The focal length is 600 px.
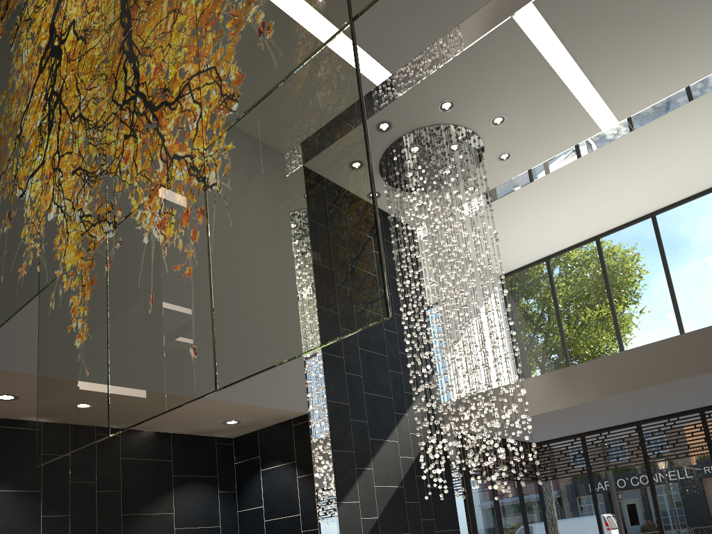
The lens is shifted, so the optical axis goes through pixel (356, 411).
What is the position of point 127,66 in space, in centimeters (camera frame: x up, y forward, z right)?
(95, 165, -63)

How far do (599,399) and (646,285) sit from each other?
311cm

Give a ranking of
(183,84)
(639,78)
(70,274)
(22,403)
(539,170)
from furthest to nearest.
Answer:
1. (539,170)
2. (639,78)
3. (22,403)
4. (70,274)
5. (183,84)

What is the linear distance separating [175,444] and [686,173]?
773cm

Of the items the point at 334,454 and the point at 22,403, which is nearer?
the point at 22,403

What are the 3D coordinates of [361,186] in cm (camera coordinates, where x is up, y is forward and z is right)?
(38, 100, 1)

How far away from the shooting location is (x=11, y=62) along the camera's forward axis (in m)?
2.36

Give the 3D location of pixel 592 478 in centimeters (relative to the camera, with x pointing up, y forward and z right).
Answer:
(-106, 948, 374)

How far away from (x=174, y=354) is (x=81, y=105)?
1.06 meters

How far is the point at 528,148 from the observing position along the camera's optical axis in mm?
7419

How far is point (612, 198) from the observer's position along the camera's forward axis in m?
8.76

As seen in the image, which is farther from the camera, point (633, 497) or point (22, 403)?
point (633, 497)

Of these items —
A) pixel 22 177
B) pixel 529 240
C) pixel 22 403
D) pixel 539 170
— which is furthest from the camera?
pixel 529 240

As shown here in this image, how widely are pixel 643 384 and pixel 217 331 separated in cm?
673

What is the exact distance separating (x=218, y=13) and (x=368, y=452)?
574 centimetres

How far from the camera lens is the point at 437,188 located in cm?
767

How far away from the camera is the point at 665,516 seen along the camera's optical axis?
28.6 ft

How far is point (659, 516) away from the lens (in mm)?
8760

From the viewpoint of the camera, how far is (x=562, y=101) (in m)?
6.67

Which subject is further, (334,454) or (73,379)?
(334,454)

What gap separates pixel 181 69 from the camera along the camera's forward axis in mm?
1451

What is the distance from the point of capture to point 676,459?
870 cm

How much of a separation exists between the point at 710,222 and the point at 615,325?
1908 millimetres
